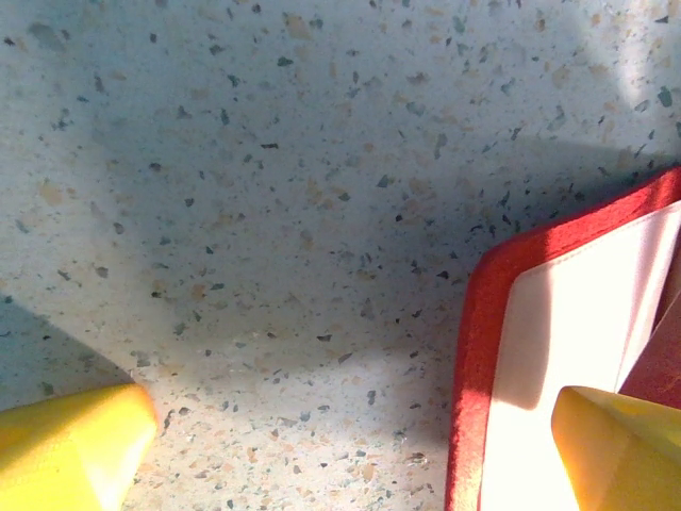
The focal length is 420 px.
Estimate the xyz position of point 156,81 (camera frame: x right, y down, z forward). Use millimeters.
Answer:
(-32, -30, 71)

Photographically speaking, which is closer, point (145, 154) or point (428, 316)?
point (145, 154)

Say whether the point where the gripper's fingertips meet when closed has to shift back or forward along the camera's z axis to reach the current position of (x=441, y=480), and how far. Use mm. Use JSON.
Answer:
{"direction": "forward", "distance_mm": 26}

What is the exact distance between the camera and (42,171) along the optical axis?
7.2 cm

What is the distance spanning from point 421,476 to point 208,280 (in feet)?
0.271

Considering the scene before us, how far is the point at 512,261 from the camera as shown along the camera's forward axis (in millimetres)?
91

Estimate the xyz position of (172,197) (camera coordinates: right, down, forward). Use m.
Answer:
(-0.032, -0.011, 0.078)

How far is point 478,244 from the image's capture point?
9.5 centimetres

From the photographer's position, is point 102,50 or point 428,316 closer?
point 102,50

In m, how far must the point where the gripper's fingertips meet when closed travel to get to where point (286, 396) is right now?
0.015

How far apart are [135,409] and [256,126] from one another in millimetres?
66

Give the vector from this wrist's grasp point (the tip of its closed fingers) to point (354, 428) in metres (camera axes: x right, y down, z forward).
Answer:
(0.002, 0.010, 0.013)

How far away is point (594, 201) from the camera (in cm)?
9.8

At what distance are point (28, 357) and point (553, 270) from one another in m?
0.114

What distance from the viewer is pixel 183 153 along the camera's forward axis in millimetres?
76

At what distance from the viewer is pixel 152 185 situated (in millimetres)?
77

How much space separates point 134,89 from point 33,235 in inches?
1.30

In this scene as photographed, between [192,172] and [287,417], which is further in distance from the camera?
[287,417]

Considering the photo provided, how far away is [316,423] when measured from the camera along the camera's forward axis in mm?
103

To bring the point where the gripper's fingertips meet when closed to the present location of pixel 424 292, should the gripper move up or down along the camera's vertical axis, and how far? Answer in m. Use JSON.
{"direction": "up", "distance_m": 0.026}

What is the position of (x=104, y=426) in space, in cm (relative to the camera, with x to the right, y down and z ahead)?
(-4.6, 3.4, 8.0)

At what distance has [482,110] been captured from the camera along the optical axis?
8.5 cm

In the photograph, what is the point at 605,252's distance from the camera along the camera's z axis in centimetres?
9.6

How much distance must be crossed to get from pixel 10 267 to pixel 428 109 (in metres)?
0.086

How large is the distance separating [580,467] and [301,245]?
7.3 centimetres
